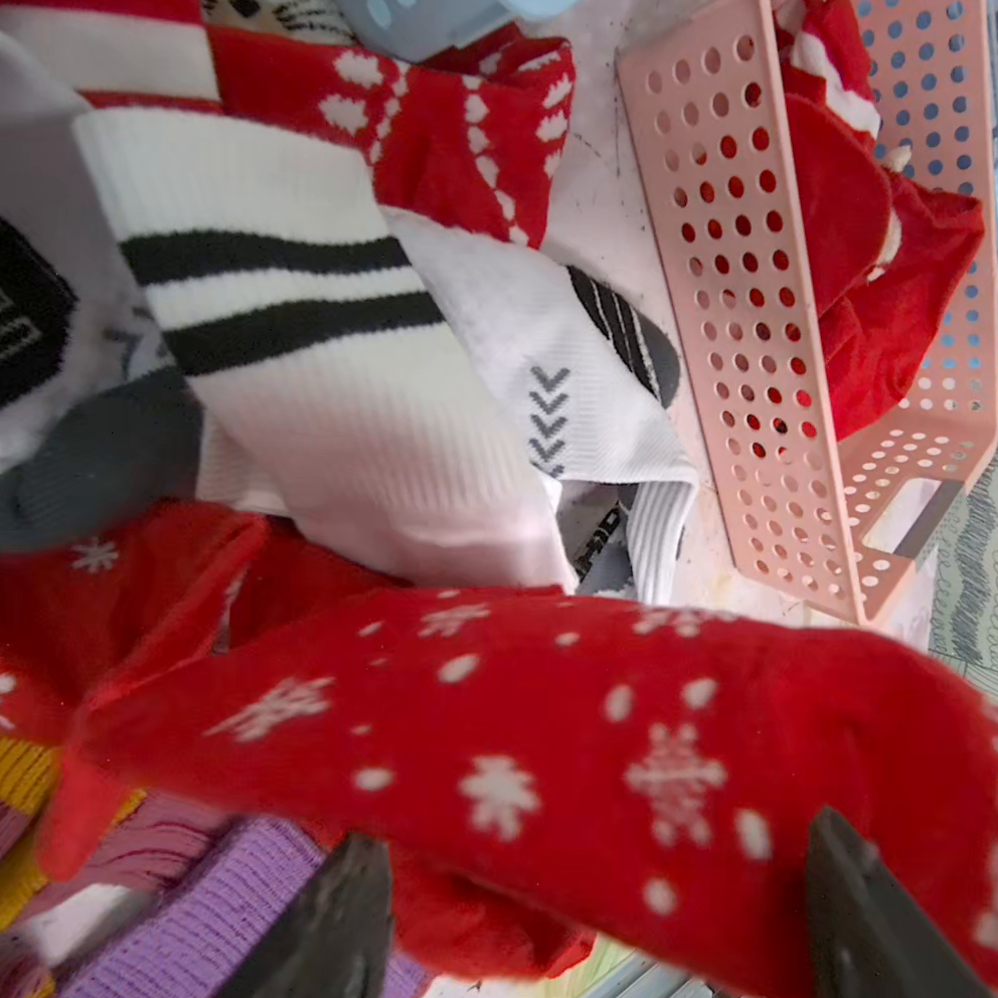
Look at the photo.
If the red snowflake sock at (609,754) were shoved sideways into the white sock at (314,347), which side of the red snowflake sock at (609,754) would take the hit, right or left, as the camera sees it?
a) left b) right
a) left

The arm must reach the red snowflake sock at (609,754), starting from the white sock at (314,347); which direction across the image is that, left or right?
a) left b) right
b) right

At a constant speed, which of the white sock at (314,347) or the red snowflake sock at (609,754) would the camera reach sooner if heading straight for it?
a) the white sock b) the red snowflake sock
b) the red snowflake sock

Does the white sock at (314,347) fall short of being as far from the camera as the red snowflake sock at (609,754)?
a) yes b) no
b) no

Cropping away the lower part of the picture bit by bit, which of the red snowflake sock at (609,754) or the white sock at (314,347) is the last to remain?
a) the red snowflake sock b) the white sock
b) the white sock

